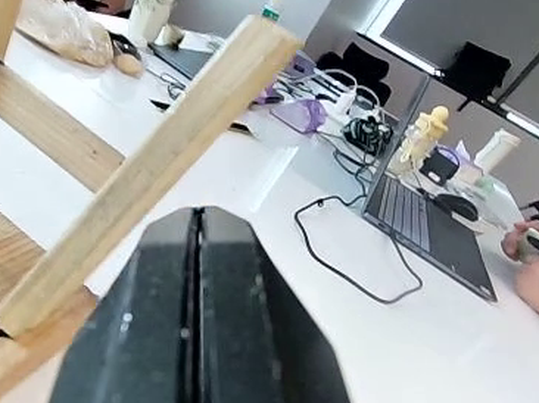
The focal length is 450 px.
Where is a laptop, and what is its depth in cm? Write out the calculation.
Position in the image: (399, 211)
Opposite edges: (370, 193), (485, 267)
Size in pixels = √((485 − 370)² + (267 − 193)²) = 137 px
Physical size ≈ 21.0 cm
Depth = focal length × physical size ÷ size in pixels = 450 × 21.0 ÷ 137 = 69.0 cm
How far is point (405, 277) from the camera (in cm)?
56.9
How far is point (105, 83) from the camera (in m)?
0.638
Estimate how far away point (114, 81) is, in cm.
65.8
